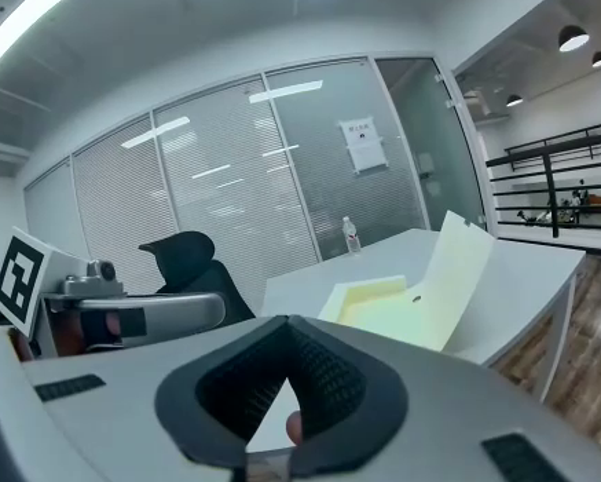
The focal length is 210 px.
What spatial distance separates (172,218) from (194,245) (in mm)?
1057

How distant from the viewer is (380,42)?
148.8 centimetres

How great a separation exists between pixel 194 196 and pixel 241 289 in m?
0.859

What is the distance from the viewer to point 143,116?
4.518 feet

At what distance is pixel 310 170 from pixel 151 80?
1.755 m

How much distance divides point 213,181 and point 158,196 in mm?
504

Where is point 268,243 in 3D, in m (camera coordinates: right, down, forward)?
(-0.251, 0.018, 1.645)

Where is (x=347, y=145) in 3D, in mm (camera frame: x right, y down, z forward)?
(399, -794, 1611)

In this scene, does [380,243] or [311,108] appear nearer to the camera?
[380,243]

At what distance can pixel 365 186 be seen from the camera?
1.672 metres

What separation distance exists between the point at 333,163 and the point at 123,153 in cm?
189.1

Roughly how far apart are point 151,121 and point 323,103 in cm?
152.7

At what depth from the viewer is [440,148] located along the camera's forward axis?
6.381 feet

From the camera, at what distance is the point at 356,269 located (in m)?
0.947

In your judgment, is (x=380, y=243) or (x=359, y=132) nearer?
(x=380, y=243)

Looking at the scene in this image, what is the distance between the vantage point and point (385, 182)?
1.683 m

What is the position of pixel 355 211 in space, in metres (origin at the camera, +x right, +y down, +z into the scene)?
(0.460, -0.242, 1.693)

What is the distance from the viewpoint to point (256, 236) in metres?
1.629

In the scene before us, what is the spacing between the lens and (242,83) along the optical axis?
4.753 feet

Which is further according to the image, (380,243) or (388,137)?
(388,137)

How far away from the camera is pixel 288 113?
1.531 m
